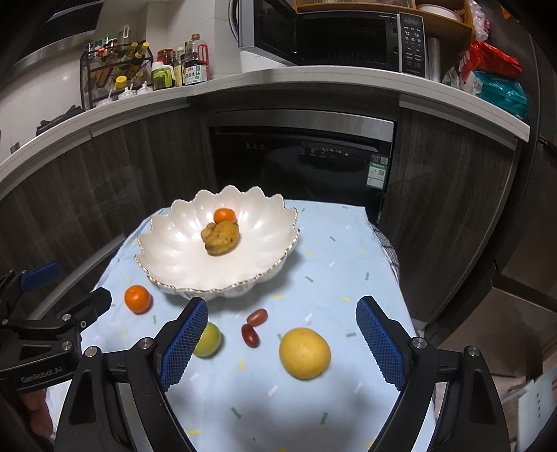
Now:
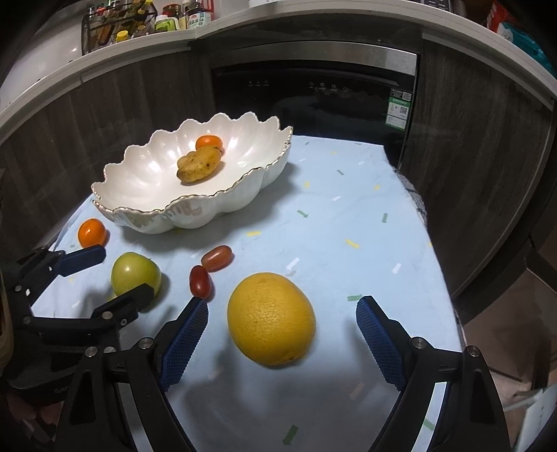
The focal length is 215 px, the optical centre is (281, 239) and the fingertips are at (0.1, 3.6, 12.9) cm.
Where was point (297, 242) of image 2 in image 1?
[310, 302]
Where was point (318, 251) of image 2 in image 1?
[324, 307]
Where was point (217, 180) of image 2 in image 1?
[239, 251]
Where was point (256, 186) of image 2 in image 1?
[282, 264]
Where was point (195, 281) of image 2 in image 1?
[247, 335]
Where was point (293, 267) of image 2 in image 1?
[309, 319]
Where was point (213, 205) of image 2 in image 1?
[253, 281]
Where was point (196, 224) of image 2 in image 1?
[240, 295]
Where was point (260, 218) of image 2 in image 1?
[280, 284]
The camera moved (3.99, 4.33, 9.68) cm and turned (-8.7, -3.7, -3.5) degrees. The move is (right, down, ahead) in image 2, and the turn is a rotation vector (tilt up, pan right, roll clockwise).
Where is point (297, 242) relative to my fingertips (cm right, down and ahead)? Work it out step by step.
Match in image 1: (310, 302)
Lens distortion: too large to triangulate
Estimated depth ≈ 20.7 cm
Right of the camera = (x − centre x) × depth ÷ focal length = (297 − 281) × 20.7 ÷ 215 = 1.5 cm
Down from the camera = (y − centre y) × depth ÷ focal length = (242 − 239) × 20.7 ÷ 215 = 0.3 cm
From the fingertips = (right, down, depth) − fingertips = (1.5, 0.3, 20.7) − (0.1, 3.6, 12.9) = (1.4, -3.3, 7.8) cm
If I closed now, would that point be between the fingertips? no
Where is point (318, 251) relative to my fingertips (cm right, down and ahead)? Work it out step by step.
Match in image 1: (324, 307)
Lens distortion: too large to triangulate
Estimated depth ≈ 19.7 cm
Right of the camera = (x − centre x) × depth ÷ focal length = (318 − 281) × 19.7 ÷ 215 = 3.4 cm
Down from the camera = (y − centre y) × depth ÷ focal length = (251 − 239) × 19.7 ÷ 215 = 1.1 cm
From the fingertips = (right, down, depth) − fingertips = (3.4, 1.1, 19.7) − (0.1, 3.6, 12.9) = (3.3, -2.5, 6.8) cm
If I closed now, would that point be between the fingertips? no
